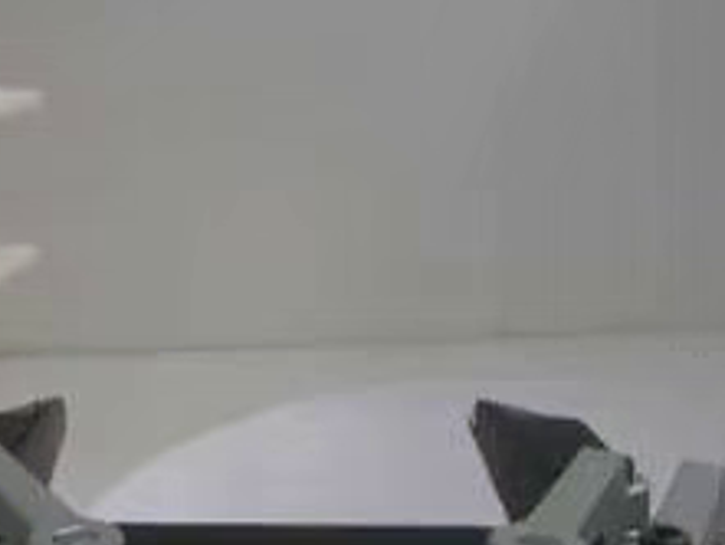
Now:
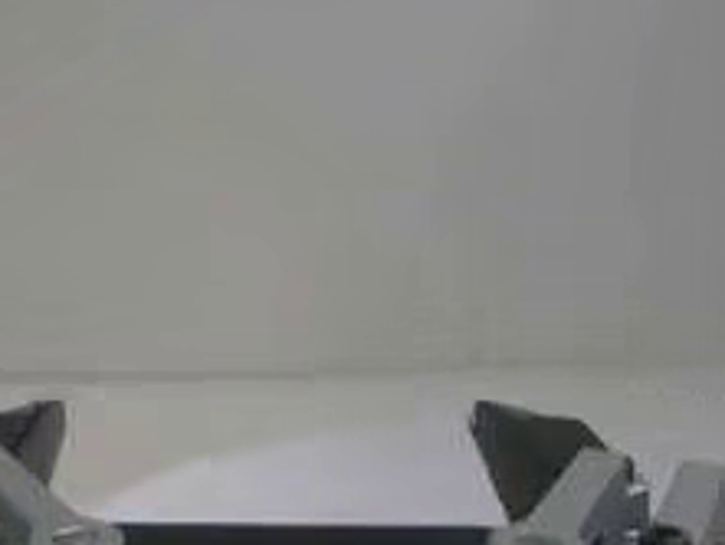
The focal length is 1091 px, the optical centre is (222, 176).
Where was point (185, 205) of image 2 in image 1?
[224, 183]
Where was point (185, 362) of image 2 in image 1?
[226, 333]
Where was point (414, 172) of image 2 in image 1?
[444, 148]
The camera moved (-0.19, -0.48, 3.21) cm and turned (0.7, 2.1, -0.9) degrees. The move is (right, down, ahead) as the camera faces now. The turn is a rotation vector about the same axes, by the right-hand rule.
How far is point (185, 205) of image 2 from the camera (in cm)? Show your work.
Same point in image 1: (224, 183)
Lens distortion: small
Without the rotation = (224, 183) rotated by (-0.7, -2.1, 0.9) degrees = (184, 196)
Parallax in y = 196 − 205 = -9 px, too small to triangulate
Estimated depth ≈ 67.8 cm
